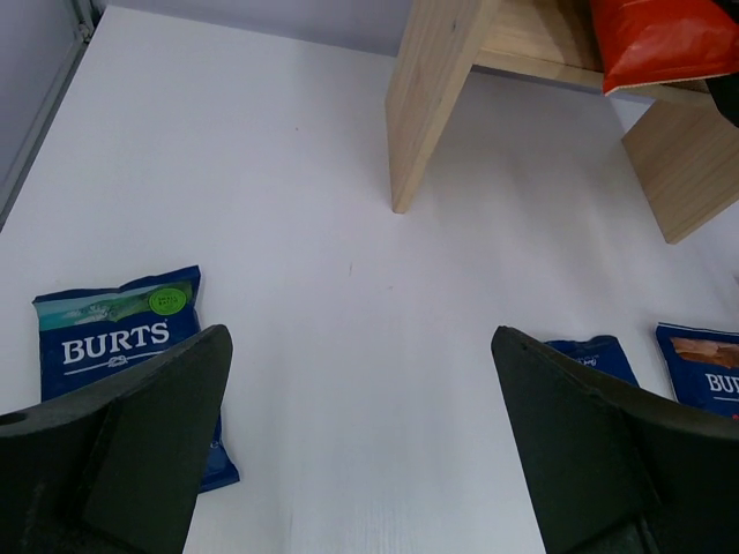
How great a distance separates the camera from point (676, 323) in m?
0.537

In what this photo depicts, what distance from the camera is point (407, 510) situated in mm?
373

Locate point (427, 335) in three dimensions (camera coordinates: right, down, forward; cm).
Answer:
(5.7, 5.5, 45.8)

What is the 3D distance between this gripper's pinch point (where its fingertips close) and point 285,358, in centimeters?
28.2

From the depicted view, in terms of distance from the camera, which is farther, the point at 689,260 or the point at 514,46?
the point at 689,260

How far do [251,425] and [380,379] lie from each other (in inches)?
4.83

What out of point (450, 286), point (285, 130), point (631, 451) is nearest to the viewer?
point (631, 451)

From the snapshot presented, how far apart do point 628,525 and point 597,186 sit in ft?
2.125

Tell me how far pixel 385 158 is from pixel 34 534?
0.544 meters

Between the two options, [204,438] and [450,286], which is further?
[450,286]

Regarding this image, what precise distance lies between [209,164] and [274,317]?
20.4 centimetres

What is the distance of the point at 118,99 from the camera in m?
0.526

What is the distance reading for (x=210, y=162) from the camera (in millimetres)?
509

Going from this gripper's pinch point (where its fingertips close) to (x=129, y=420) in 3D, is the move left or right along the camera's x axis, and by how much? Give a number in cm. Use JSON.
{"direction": "left", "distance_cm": 4.5}

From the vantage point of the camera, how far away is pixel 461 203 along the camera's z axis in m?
0.560

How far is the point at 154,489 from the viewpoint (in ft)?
0.315

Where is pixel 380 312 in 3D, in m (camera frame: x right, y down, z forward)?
(0.009, 0.031, 0.460)

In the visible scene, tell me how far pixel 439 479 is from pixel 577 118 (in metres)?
0.596

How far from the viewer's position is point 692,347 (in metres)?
0.494

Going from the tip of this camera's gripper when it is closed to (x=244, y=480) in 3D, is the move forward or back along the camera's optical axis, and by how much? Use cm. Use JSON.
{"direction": "forward", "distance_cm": 20.9}

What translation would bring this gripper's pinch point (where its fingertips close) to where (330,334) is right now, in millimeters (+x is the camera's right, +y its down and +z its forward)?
(-37, 32, 287)

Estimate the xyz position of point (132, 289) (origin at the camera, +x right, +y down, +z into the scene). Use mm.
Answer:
(-212, 7, 396)

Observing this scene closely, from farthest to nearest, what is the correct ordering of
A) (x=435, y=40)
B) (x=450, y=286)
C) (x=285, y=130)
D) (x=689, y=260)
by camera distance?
(x=689, y=260) → (x=285, y=130) → (x=450, y=286) → (x=435, y=40)

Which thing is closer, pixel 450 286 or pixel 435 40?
pixel 435 40

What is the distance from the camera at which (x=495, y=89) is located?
696 mm

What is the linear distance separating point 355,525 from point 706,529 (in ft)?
1.130

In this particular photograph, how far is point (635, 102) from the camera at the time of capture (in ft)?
2.511
